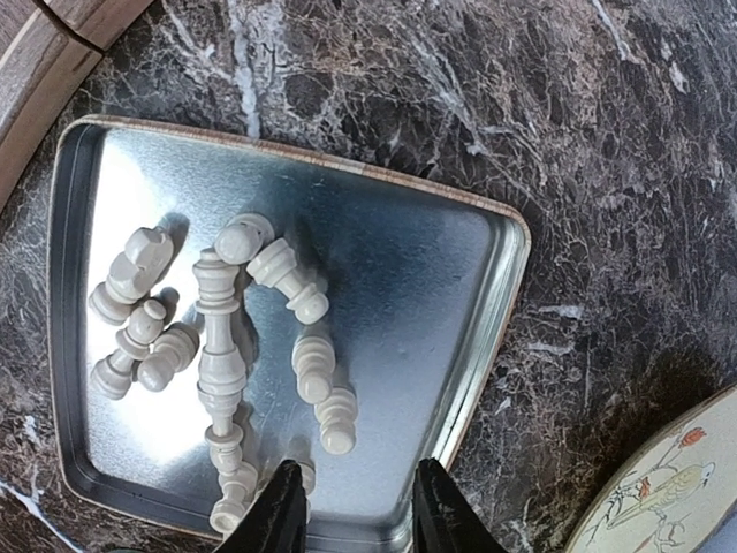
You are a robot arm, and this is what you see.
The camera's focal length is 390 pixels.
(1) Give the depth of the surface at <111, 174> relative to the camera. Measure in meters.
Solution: about 0.121 meters
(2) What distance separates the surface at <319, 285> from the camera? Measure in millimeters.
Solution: about 137 millimeters
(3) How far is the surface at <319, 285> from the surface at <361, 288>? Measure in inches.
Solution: about 0.6 inches
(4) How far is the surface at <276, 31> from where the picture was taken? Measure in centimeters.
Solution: about 11.6 centimeters
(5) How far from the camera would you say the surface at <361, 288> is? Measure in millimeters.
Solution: about 138 millimeters
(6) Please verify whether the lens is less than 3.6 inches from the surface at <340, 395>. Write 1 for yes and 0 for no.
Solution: 0
